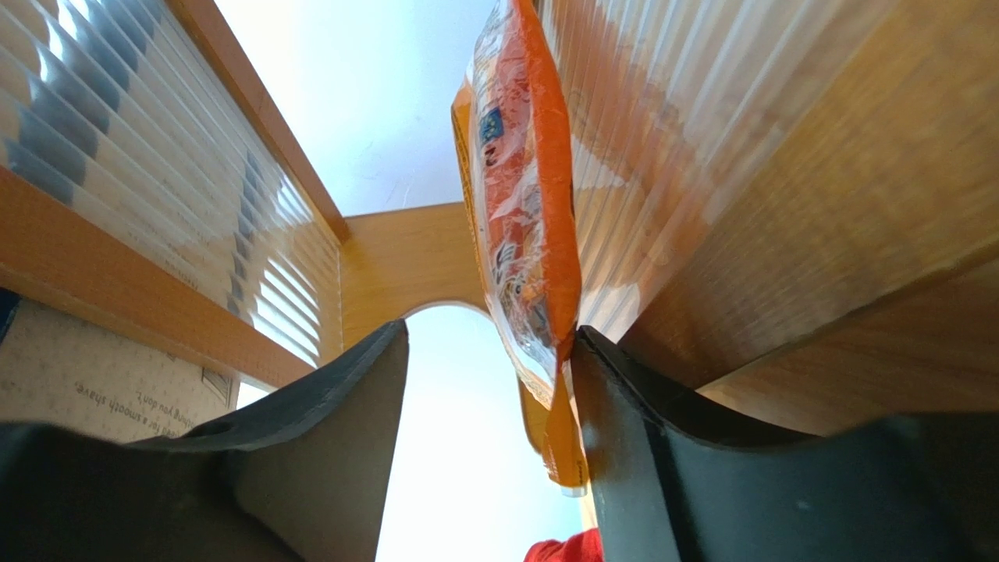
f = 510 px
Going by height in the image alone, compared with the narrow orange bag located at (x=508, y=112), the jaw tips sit lower.
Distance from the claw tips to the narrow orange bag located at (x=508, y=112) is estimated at 67 millimetres.
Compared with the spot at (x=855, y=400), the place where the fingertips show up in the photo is higher.
